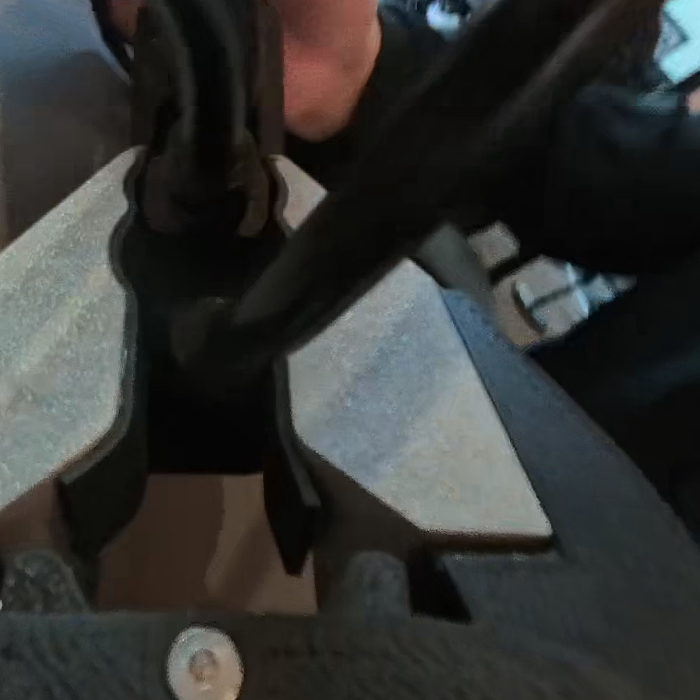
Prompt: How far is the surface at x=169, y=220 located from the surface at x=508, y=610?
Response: Approximately 7.1 centimetres.

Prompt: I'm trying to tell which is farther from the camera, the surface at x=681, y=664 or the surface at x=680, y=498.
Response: The surface at x=680, y=498 is the more distant one.

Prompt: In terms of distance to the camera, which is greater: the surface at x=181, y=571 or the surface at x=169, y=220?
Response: The surface at x=181, y=571 is deeper.

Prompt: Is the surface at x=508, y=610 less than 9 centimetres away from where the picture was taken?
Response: yes

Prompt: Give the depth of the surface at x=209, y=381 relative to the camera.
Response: 8.8 centimetres from the camera.

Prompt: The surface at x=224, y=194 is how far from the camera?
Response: That's 9.7 centimetres.

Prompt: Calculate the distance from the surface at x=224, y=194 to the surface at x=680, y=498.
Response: roughly 35.0 centimetres

